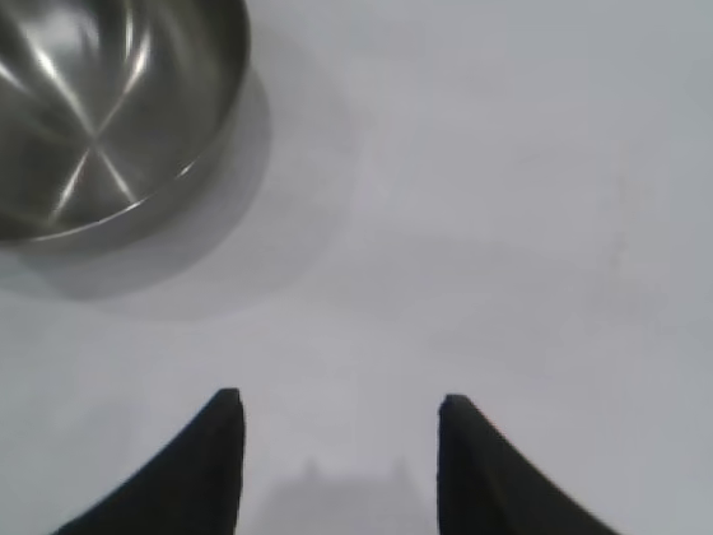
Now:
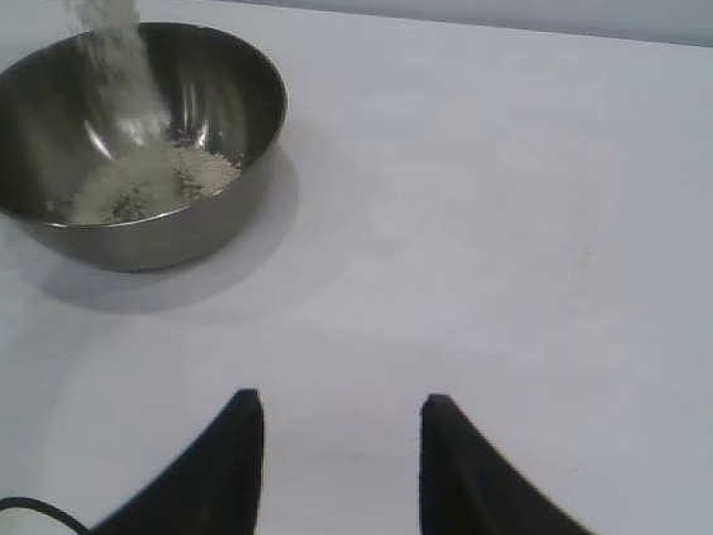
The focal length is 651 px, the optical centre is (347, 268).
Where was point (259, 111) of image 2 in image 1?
[214, 30]
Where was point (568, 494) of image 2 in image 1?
out of view
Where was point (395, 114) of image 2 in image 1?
[394, 12]
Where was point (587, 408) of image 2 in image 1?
[588, 450]
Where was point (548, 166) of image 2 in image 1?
[580, 104]
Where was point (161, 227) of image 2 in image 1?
[87, 235]
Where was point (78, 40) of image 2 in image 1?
out of view
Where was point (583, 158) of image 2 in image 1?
[625, 93]
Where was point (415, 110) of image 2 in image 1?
[420, 7]
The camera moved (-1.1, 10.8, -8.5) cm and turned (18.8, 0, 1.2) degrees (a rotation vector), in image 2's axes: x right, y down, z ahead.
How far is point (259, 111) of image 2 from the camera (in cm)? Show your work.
Match in image 1: (214, 30)
Lens distortion: small
With the camera's turn undone = (214, 30) rotated by (-18.8, 0, -1.2) degrees = (219, 256)
Shift in y = 256 - 111 = 145 px
Pixels from centre = 256 - 268 = -12 px
Depth = (focal length · move down - pixels from centre · move ahead) / shift = (651 · 10.8 - (-12) · (-8.5)) / 145 = (7030.8 - 102) / 145 = 6928.8 / 145 = 47.8 cm
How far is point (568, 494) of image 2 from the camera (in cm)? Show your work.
Match in image 1: out of view, so can't triangulate
Depth ≈ 33.0 cm
